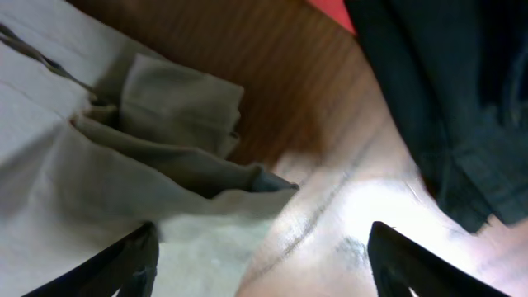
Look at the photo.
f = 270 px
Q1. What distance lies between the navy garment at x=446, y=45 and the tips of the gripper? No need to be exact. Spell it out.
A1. Ninety-six millimetres.

